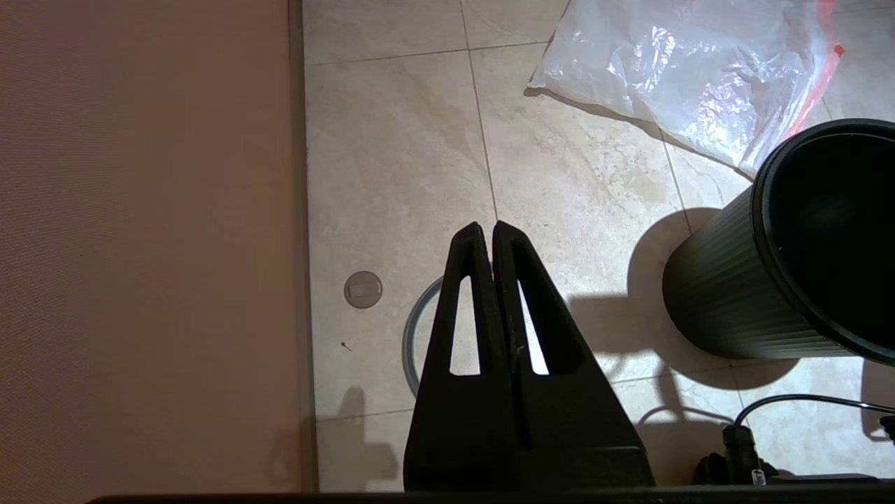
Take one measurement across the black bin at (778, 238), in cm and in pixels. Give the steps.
Physical span ≈ 25.0 cm
Endpoints: (778, 145), (778, 358)
Span in the image = 358 - 145 = 213 px
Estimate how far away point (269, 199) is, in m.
0.598
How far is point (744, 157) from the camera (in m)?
0.761
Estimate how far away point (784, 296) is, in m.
0.425
